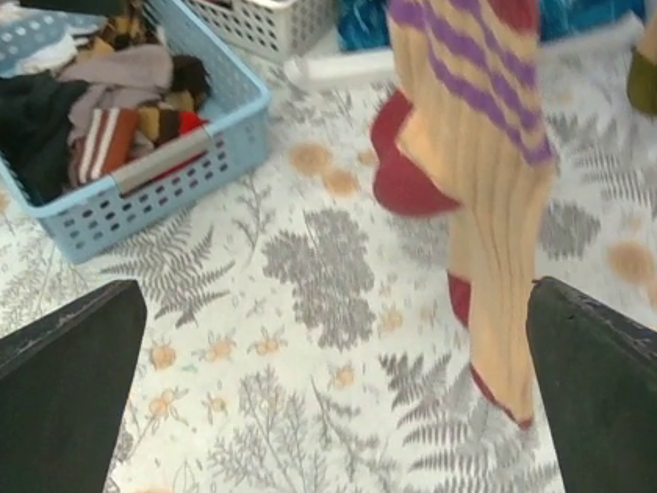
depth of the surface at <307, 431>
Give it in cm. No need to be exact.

Approximately 48 centimeters.

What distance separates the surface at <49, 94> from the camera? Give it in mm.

Looks like 584 millimeters.

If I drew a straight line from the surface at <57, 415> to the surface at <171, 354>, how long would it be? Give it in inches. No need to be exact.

Just about 16 inches.

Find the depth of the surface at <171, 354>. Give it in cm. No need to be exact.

Depth: 51 centimeters.

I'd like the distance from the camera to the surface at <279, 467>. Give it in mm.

Maybe 463 millimeters.

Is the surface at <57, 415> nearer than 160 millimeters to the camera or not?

Yes.

